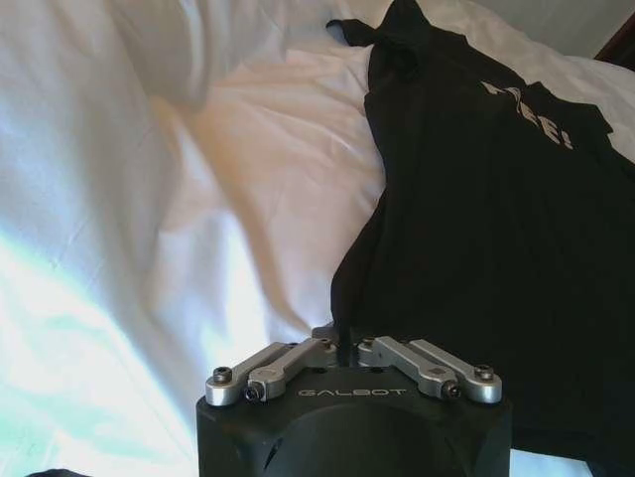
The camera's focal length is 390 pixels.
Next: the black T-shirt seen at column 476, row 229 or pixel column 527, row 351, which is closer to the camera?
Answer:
Pixel column 527, row 351.
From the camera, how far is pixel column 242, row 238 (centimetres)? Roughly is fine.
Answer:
23 centimetres.
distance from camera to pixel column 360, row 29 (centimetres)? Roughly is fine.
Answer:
50 centimetres.
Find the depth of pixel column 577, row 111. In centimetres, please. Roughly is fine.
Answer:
64 centimetres.
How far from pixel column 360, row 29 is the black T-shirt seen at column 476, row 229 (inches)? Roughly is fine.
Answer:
13 inches.
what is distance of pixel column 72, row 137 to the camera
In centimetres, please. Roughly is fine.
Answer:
18 centimetres.
